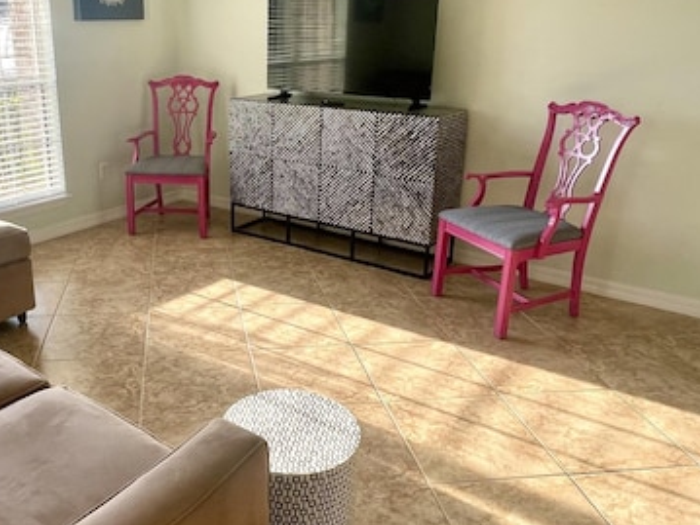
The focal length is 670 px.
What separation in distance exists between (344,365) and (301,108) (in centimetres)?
174

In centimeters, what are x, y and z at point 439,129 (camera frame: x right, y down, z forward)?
(45, -69, 354)

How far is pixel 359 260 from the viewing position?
402cm

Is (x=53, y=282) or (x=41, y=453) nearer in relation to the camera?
(x=41, y=453)

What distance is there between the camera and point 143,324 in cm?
303

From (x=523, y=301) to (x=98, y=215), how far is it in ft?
9.24

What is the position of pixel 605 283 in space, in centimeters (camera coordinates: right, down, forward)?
(128, 10, 369)

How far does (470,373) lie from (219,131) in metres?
2.80

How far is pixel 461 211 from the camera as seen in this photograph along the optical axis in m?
3.40

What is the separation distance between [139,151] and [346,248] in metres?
1.58

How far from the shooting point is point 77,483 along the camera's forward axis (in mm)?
1288

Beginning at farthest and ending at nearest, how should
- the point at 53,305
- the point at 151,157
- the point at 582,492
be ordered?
the point at 151,157 > the point at 53,305 > the point at 582,492

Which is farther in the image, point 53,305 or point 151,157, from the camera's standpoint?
point 151,157

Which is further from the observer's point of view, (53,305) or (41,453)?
(53,305)

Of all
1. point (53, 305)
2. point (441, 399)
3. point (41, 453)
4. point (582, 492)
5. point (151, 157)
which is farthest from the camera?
point (151, 157)

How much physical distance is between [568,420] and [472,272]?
116 centimetres

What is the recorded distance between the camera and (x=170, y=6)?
458cm

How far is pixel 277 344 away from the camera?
116 inches

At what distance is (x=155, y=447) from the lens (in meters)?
1.42

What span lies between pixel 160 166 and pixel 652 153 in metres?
2.70

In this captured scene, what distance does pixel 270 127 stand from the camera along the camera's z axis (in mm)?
4062

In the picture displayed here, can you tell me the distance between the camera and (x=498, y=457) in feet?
7.62

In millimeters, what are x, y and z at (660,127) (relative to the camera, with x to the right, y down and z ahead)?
(1416, -637, 3348)
